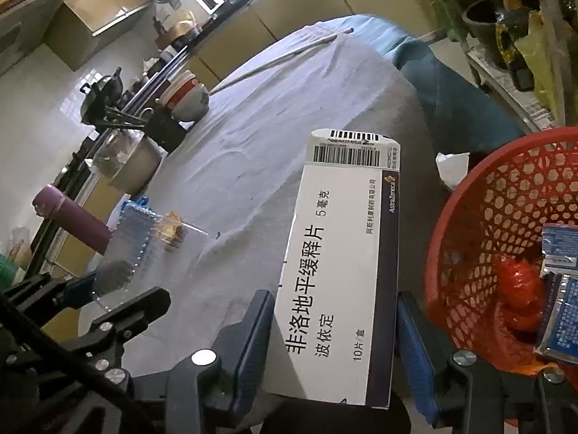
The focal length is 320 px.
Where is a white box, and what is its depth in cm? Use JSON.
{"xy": [334, 312], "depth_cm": 11.2}
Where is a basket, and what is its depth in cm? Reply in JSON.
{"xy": [555, 176], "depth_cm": 24.2}
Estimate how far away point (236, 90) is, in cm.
66.5
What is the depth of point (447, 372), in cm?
7.4
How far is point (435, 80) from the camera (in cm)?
32.4
